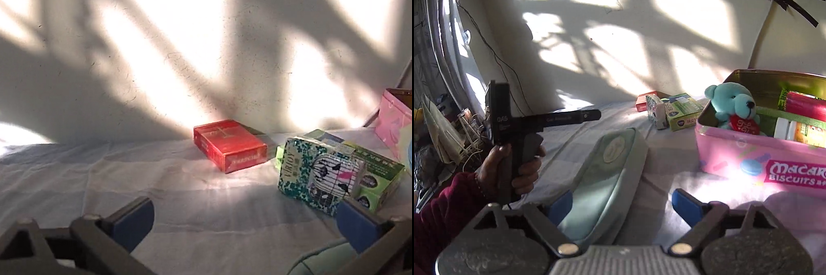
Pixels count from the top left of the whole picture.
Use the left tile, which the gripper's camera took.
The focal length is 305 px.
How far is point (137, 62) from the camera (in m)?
0.350
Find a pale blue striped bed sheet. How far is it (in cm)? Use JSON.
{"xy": [48, 178], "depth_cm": 29.0}
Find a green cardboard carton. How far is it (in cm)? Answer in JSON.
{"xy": [374, 171], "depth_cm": 28.6}
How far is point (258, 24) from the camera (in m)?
0.361
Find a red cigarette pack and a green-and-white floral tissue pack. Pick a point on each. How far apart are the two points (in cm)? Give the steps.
Red cigarette pack: pixel (229, 149), depth ≈ 33.4 cm
Green-and-white floral tissue pack: pixel (313, 178), depth ≈ 26.8 cm
Offset across the image ≈ 8.1 cm
Depth offset = 33.4 - 26.8 = 6.6 cm
Total distance = √(offset across the image² + depth offset²) = √(8.1² + 6.6²) = 10.4 cm
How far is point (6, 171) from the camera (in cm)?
28.6
